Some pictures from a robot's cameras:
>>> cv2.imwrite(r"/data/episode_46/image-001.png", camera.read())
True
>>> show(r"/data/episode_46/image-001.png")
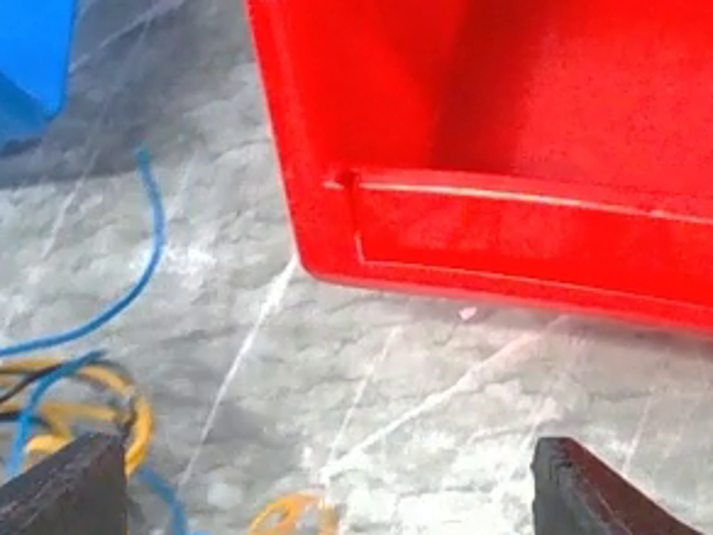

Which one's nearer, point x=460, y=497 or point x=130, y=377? point x=460, y=497
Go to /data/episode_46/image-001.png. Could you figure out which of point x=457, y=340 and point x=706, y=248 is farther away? point x=457, y=340
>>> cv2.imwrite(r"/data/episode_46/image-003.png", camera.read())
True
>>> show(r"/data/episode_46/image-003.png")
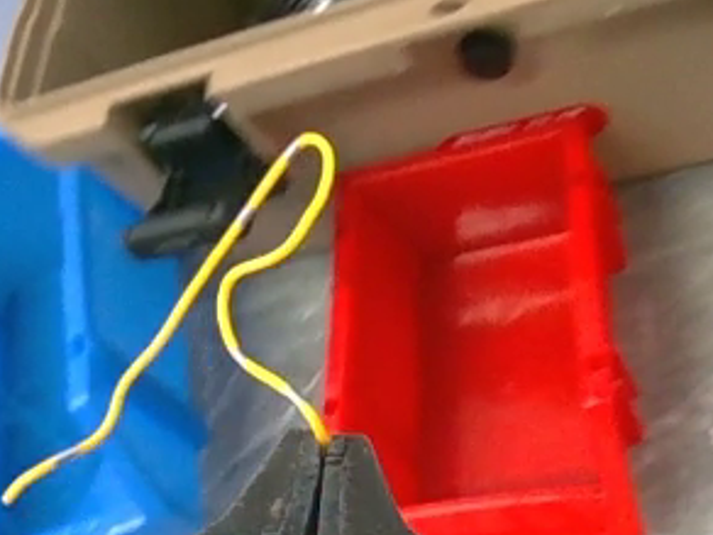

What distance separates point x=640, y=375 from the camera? 18.9 in
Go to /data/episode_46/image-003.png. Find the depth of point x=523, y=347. 20.0 in
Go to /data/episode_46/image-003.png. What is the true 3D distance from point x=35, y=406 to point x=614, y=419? 14.5 in
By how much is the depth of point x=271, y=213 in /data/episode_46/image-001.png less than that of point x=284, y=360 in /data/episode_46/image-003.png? 11.5 in
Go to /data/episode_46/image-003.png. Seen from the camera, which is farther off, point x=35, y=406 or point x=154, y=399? point x=35, y=406
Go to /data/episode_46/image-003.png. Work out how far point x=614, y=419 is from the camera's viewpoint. 15.7 in
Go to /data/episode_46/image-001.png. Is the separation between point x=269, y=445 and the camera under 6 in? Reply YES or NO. NO
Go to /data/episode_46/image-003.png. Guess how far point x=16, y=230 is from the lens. 25.3 in
